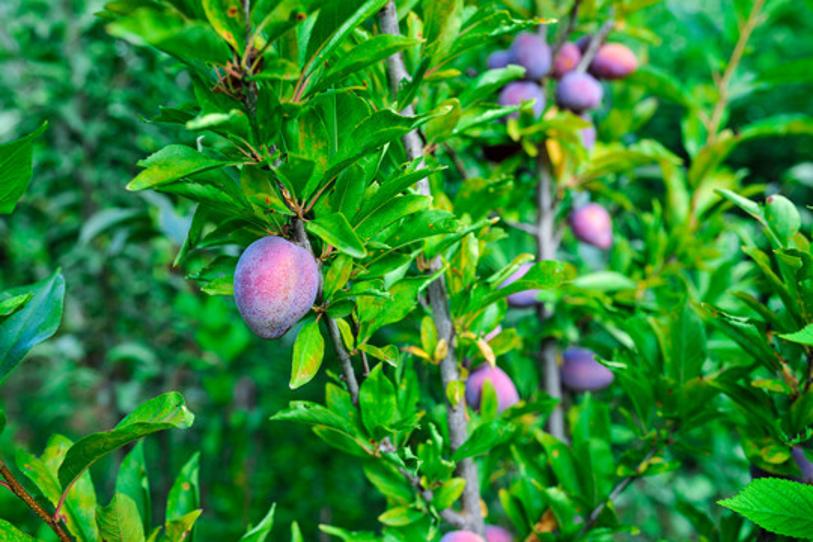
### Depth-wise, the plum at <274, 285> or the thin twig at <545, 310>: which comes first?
the plum

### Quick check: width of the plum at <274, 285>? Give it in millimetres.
38 millimetres

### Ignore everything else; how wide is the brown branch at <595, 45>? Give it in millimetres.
7 millimetres

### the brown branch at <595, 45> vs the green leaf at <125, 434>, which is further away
the brown branch

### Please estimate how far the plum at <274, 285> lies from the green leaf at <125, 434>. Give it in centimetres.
9.5 centimetres

